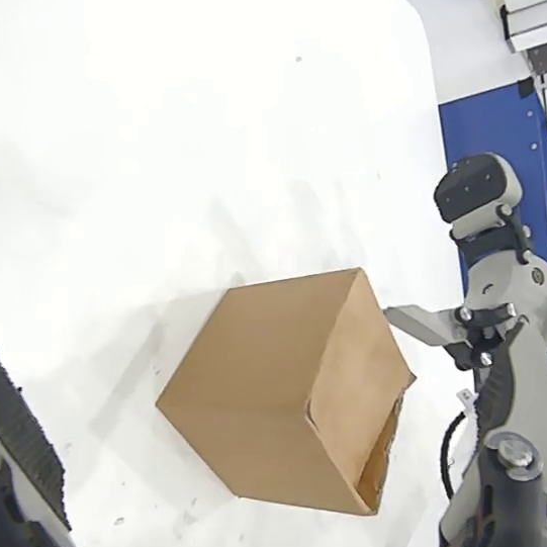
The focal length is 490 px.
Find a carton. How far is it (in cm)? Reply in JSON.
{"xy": [283, 395], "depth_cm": 18.7}
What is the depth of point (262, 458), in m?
0.215
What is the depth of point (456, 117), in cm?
75.1
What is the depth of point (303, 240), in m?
0.344
